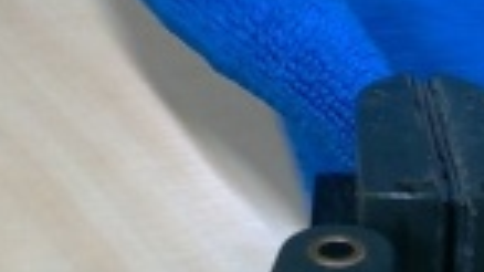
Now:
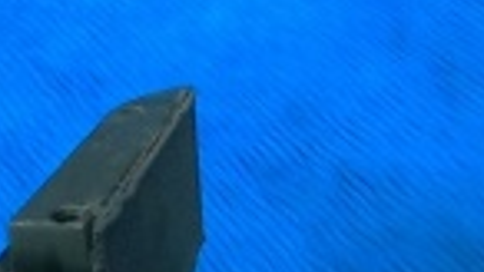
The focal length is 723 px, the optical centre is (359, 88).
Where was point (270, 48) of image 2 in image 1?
[415, 9]
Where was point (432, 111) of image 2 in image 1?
out of view
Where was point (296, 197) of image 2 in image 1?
hidden
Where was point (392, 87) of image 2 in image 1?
out of view
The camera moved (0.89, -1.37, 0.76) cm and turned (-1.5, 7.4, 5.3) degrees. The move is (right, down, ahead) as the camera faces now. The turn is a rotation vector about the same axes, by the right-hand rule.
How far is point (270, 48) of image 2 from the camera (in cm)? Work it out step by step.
Same point in image 1: (415, 9)
Lens distortion: small
With the camera's turn undone = (415, 9) rotated by (1.5, -7.4, -5.3) degrees = (313, -11)
Parallax in y = -11 - 48 = -59 px
Pixels from centre = -11 - 88 = -99 px
Depth = (focal length × move down - pixels from centre × move ahead) / parallax = (723 × (-1.37) - (-99) × 0.76) / (-59) = (-990.51 - (-75.24)) / (-59) = -915.27 / (-59) = 15.5 cm
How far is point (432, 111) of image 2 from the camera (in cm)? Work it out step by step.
Same point in image 1: out of view, so can't triangulate
Depth by eye ≈ 14.8 cm
